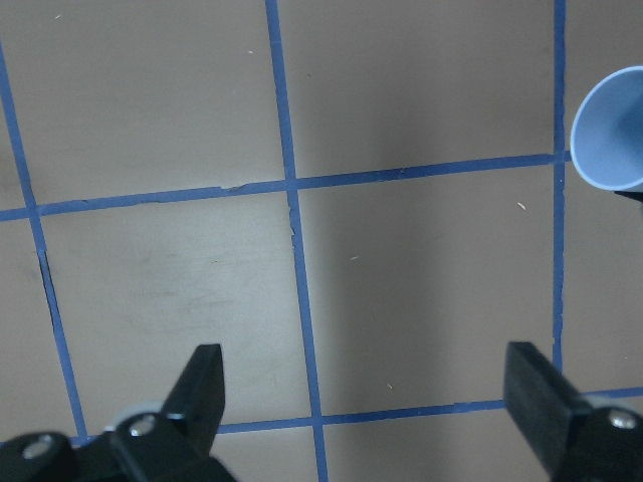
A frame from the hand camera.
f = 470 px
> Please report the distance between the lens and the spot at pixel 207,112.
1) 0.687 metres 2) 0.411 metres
2
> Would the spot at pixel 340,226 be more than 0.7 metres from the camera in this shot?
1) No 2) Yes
1
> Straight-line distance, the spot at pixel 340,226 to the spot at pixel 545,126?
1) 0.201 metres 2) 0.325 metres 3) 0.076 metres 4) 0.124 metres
1
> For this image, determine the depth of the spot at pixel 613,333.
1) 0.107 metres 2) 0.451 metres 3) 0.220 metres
2
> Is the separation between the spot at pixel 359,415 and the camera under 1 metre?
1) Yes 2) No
1
